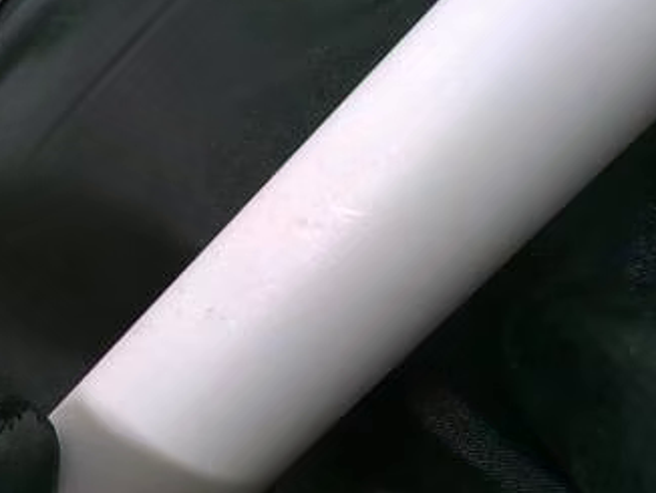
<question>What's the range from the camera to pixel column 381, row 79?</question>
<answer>Around 3.8 inches.</answer>
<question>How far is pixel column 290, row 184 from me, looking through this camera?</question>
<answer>Close to 3.7 inches.</answer>
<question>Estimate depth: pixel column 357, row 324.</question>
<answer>3.6 inches or so.</answer>
